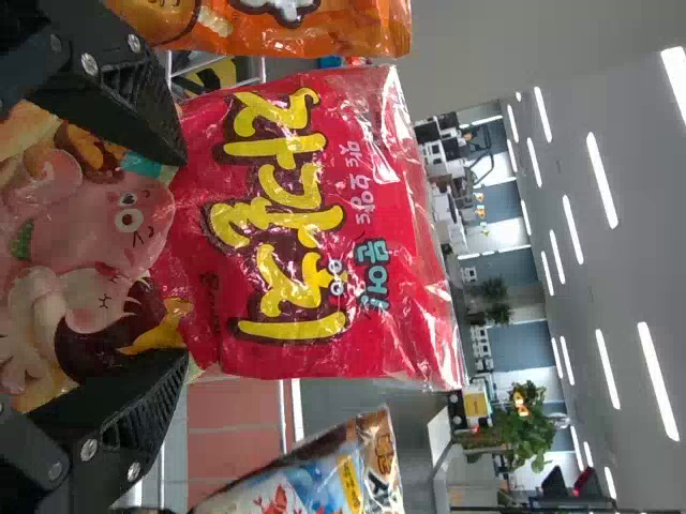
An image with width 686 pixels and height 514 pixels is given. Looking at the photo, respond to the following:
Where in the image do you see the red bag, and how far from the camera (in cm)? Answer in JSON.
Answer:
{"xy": [301, 225], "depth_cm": 15.9}

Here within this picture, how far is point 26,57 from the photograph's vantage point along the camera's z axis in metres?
0.088

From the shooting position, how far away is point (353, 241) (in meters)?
0.160

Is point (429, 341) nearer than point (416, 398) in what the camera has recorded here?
Yes

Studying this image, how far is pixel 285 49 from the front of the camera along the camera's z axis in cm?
24.8

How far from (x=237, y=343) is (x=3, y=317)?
0.089 metres

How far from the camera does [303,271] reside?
155 millimetres

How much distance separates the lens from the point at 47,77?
0.095m

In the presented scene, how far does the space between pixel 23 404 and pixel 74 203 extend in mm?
77

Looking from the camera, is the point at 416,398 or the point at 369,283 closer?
the point at 369,283

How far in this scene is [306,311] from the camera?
0.153 m

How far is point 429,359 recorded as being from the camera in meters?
0.157

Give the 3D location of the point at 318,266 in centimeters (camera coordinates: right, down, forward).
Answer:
(-1.1, 0.4, 15.7)

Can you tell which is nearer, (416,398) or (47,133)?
(47,133)

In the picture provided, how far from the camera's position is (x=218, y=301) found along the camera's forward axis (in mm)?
154

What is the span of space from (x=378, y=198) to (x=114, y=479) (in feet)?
0.396

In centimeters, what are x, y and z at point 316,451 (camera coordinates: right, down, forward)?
(-1.3, 8.4, 17.8)

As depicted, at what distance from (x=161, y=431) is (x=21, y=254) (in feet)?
0.302
